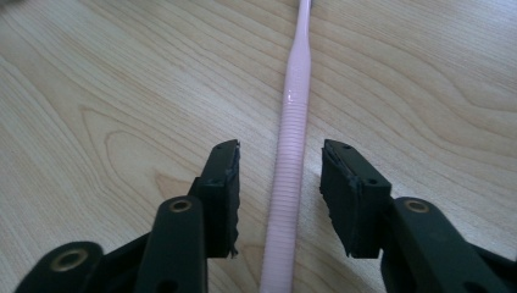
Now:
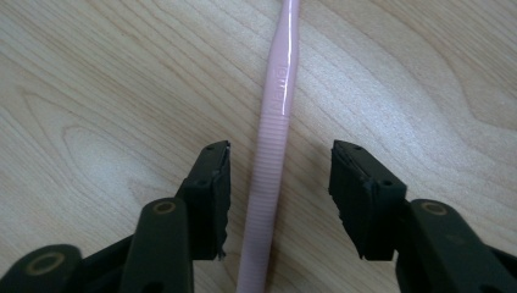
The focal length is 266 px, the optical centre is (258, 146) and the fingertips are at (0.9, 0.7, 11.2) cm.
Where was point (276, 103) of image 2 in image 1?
[295, 94]
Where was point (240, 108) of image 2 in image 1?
[264, 109]
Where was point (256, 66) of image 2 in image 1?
[277, 79]
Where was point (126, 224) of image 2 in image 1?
[147, 219]
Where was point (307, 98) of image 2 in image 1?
[321, 98]
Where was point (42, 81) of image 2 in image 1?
[100, 100]
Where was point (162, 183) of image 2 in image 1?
[189, 176]
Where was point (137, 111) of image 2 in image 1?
[174, 117]
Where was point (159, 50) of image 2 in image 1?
[198, 73]
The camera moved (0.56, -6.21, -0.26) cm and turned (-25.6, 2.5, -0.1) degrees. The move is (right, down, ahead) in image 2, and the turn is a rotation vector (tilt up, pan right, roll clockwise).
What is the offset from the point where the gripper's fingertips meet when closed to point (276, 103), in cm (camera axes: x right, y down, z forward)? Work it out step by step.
Same point in image 1: (295, 94)
Lens distortion: small
Corrected for the turn = (295, 94) rotated by (25.6, -2.5, 0.1) degrees = (290, -51)
Parallax in y = -51 - 103 = -154 px
Pixels from centre = -51 - 146 = -197 px
Depth = (focal length * move down - pixels from centre * move ahead) / parallax = (266 * (-6.21) - (-197) * (-0.26)) / (-154) = (-1651.86 - 51.22) / (-154) = -1703.08 / (-154) = 11.1 cm
Right of the camera = (x - centre x) * depth / focal length = (276 - 258) * 11.1 / 266 = 0.8 cm
Down from the camera = (y - centre y) * depth / focal length = (103 - 146) * 11.1 / 266 = -1.8 cm
Offset = (right, down, depth) - fingertips = (0.8, -1.8, 11.1) - (0.9, 0.7, 11.2) = (-0.1, -2.5, -0.1) cm
Between the fingers? no
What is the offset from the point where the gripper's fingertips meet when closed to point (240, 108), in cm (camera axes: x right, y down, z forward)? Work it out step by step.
Same point in image 1: (264, 109)
Lens distortion: small
Corrected for the turn = (264, 109) rotated by (25.6, -2.5, 0.1) degrees = (252, -30)
Parallax in y = -30 - 108 = -138 px
Pixels from centre = -30 - 146 = -176 px
Depth = (focal length * move down - pixels from centre * move ahead) / parallax = (266 * (-6.21) - (-176) * (-0.26)) / (-138) = (-1651.86 - 45.76) / (-138) = -1697.62 / (-138) = 12.3 cm
Right of the camera = (x - centre x) * depth / focal length = (240 - 258) * 12.3 / 266 = -0.8 cm
Down from the camera = (y - centre y) * depth / focal length = (108 - 146) * 12.3 / 266 = -1.8 cm
Offset = (right, down, depth) - fingertips = (-0.8, -1.8, 12.3) - (0.9, 0.7, 11.2) = (-1.7, -2.5, 1.1) cm
Between the fingers? no
